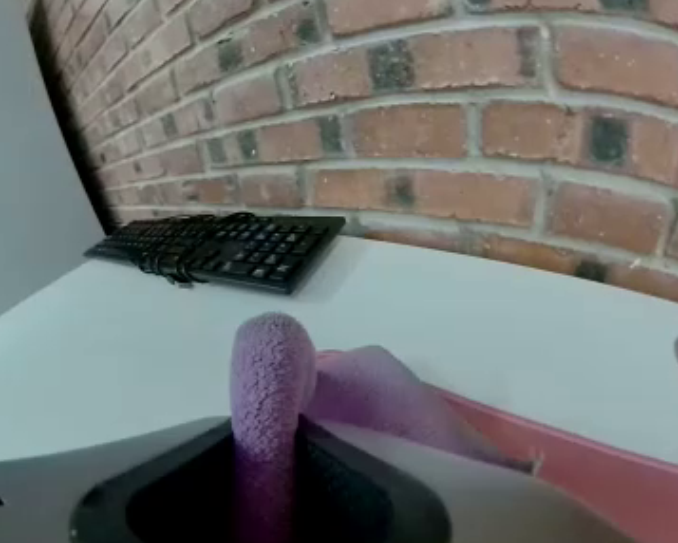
Q: What's the distance from my viewpoint to the cloth at (272, 367), in inches?
A: Around 3.7 inches
Q: From where this photo was taken, how far away is point (441, 295), in inches?
A: Around 9.0 inches
Q: Camera-to-point (247, 439) range, in inches?
A: Around 3.2 inches
Q: Is the distance from the camera to point (38, 403) greater than the distance to point (101, 54)?
A: No
Q: Depth of point (270, 380) from the viewer, in inches?
A: Around 3.6 inches
Q: distance from camera to point (255, 114), in inches?
A: Around 12.2 inches
Q: Please tell me the depth of point (101, 350) as seen from the camera. Report lengths in inches.
A: Around 7.7 inches
Q: Estimate how far point (101, 350) lies from the cloth at (272, 367) in the physical scene. Report lengths in inches.
A: Around 8.5 inches
